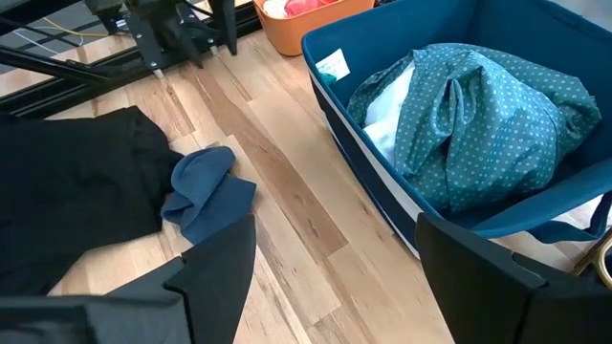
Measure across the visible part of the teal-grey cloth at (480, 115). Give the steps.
Real size ≈ 20.9 cm
Endpoints: (424, 48), (540, 187)
Size in the image = sqrt((540 - 424)^2 + (187 - 48)^2) = 181 px
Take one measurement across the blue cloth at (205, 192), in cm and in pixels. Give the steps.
Real size ≈ 9.1 cm
Endpoints: (166, 219), (230, 175)
Size in the image = sqrt((230 - 166)^2 + (219 - 175)^2) = 78 px
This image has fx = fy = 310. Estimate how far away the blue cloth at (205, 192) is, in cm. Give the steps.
Distance from the camera = focal length * real size / size in the image = 310 * 9.1 / 78 = 36.2 cm
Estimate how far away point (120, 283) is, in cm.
34.7
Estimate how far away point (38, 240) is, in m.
0.34
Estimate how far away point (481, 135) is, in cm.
29.4
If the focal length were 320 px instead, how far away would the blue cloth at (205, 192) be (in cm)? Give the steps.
Distance from the camera = focal length * real size / size in the image = 320 * 9.1 / 78 = 37.3 cm
